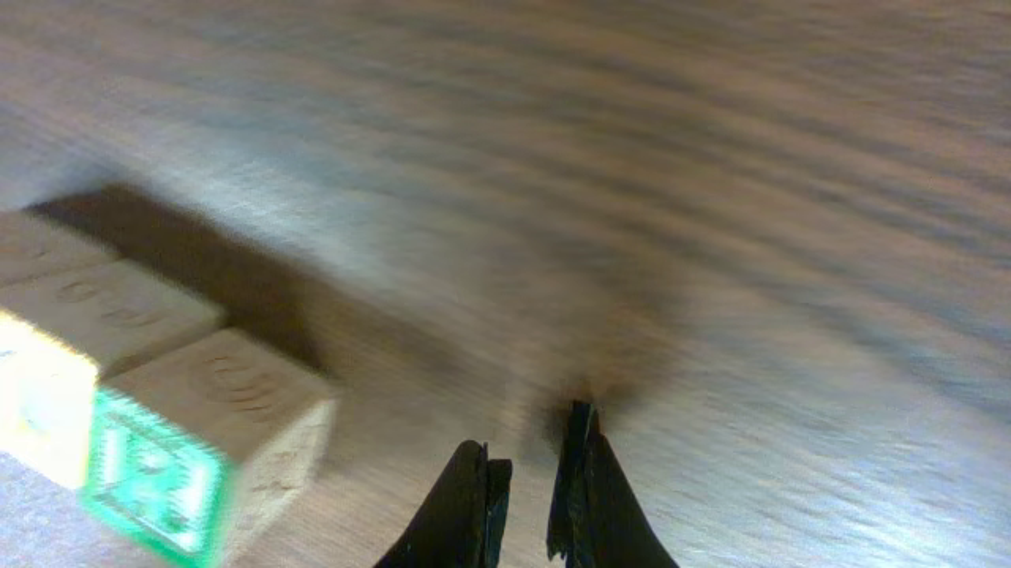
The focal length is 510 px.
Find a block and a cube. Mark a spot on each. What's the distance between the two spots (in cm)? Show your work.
Block: pixel (215, 417), depth ≈ 8.9 cm
Cube: pixel (43, 250), depth ≈ 10.9 cm
Gap across the image ≈ 5.7 cm
Depth gap = 10.9 - 8.9 = 2.0 cm
Straight-line distance = √(gap across the image² + depth gap²) = √(5.7² + 2.0²) = 6.0 cm
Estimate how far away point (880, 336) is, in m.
0.08
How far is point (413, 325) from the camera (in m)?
0.10
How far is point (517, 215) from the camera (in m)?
0.09
